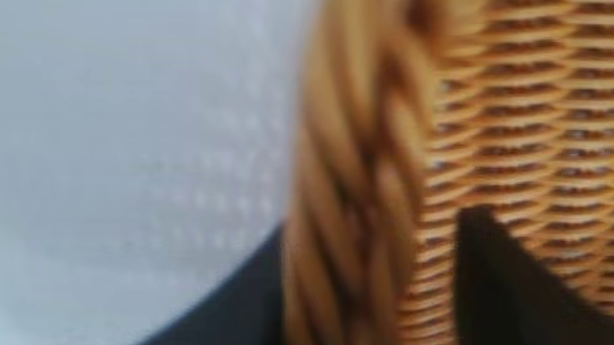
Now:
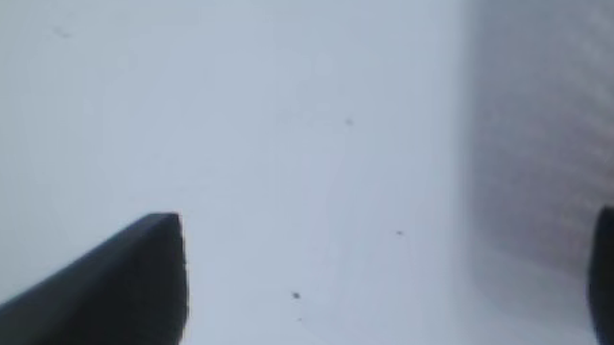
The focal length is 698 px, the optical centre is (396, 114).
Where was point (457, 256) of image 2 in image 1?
[8, 255]
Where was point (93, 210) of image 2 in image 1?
out of view
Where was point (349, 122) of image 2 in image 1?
out of view
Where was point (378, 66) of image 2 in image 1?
out of view
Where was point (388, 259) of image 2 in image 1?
out of view
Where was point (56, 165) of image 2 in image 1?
out of view
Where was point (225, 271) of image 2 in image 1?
out of view
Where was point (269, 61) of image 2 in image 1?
out of view
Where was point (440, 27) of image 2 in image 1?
out of view
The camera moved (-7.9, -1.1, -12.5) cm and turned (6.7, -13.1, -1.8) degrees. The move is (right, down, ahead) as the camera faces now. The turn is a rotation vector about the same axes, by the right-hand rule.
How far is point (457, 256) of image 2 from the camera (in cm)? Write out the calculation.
Match in image 1: (8, 255)
Lens distortion: small
With the camera's turn undone = (8, 255) rotated by (-6.7, 13.1, 1.8) degrees = (184, 316)
Disparity in x = 184 − 457 = -273 px
Pixels from centre = 184 − 396 = -212 px
Depth = (focal length × move right − pixels from centre × move ahead) ÷ disparity = (698 × (-7.9) − (-212) × (-12.5)) ÷ (-273) = (-5514.2 − 2650) ÷ (-273) = -8164.2 ÷ (-273) = 29.9 cm
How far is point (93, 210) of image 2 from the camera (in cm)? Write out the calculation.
Match in image 1: out of view, so can't triangulate
Estimated depth ≈ 28.1 cm
